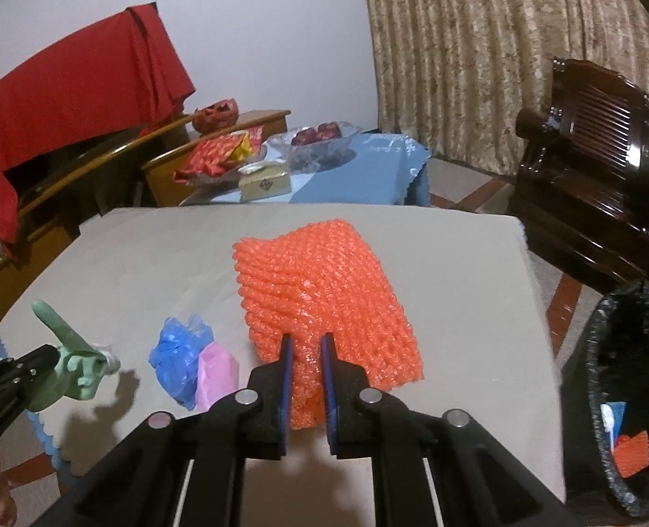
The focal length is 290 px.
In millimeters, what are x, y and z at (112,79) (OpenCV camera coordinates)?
(-962, -872, 829)

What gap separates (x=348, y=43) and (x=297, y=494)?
2637mm

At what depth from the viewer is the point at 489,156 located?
1.808 meters

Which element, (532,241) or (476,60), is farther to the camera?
(476,60)

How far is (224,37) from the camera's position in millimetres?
1305

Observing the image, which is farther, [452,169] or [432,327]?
[452,169]

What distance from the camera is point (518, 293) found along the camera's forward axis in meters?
0.325

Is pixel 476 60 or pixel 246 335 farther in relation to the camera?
pixel 476 60

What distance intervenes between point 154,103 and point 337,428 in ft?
4.569

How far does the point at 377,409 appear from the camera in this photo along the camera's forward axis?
7.4cm

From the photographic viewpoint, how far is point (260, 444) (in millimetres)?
63

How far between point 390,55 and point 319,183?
212.1 cm

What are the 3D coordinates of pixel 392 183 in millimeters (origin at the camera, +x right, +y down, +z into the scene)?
(159, -185, 634)

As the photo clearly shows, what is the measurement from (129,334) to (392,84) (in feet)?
8.512

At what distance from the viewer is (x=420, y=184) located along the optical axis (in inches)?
41.27

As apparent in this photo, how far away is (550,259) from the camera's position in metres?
1.040

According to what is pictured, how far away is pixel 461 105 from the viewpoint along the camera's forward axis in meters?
1.747

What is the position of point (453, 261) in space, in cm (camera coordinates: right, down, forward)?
(19.2, -0.4, 39.3)

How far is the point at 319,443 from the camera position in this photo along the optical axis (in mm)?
225

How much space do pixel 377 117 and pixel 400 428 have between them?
9.146ft

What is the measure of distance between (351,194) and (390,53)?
7.150ft

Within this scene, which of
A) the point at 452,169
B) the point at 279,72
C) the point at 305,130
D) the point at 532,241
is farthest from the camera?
the point at 452,169

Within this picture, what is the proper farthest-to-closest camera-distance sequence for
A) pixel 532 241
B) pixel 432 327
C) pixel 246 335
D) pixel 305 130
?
pixel 532 241, pixel 305 130, pixel 246 335, pixel 432 327
